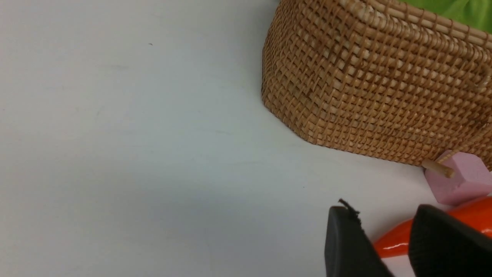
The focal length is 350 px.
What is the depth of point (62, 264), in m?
0.185
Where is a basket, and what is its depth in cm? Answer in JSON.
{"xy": [376, 85], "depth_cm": 26.4}
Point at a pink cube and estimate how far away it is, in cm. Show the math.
Pixel: (469, 186)
Opposite edges: (449, 158), (470, 199)
Span in pixels = sqrt((470 - 449)^2 + (199 - 158)^2) = 46 px
True span: about 3.9 cm
Depth = focal length * true span / span in pixels = 350 * 3.9 / 46 = 29.7 cm
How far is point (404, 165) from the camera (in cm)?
33.1
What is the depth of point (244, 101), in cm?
32.5
